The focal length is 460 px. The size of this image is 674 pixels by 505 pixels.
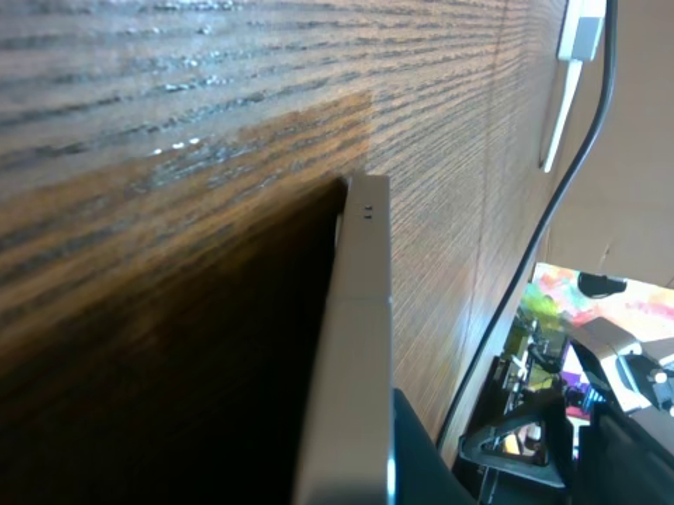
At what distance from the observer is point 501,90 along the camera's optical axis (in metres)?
0.201

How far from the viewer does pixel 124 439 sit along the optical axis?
5.2cm

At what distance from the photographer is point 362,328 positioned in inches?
2.27

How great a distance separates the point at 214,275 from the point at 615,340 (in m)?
0.249

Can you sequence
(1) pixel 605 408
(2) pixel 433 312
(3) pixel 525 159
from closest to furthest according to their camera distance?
1. (2) pixel 433 312
2. (1) pixel 605 408
3. (3) pixel 525 159

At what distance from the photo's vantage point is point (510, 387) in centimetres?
48.4

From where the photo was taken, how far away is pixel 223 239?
61 mm

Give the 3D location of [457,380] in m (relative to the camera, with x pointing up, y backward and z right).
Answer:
(-0.080, -0.283, 0.075)

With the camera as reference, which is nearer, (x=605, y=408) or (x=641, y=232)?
(x=605, y=408)

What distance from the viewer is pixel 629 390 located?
240 millimetres

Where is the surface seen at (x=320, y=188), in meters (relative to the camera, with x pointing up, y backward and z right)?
(0.011, -0.080, -0.003)

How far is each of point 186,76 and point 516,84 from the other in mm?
219

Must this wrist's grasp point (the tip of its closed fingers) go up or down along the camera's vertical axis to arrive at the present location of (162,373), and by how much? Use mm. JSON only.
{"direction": "up", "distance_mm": 19}

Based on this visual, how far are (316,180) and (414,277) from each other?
0.078 meters

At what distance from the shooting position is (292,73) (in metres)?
0.066

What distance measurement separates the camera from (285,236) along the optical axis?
0.075 metres

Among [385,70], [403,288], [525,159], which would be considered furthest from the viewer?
[525,159]

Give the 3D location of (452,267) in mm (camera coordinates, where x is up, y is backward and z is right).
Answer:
(-6, -194, 50)

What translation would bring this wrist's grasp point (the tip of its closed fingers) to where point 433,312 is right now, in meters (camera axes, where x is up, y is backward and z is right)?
(0.010, -0.087, 0.037)

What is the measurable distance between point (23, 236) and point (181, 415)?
3.3 centimetres

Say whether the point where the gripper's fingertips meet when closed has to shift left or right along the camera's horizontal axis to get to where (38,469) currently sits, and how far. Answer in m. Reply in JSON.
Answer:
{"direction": "left", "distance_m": 0.030}

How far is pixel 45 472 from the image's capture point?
0.045 metres

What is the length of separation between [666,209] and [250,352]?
2.615 ft

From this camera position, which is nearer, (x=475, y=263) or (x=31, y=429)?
(x=31, y=429)

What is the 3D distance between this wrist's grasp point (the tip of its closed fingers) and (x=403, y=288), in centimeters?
5.3

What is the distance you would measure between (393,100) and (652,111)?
0.712 m

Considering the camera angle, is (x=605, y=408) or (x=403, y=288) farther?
(x=605, y=408)
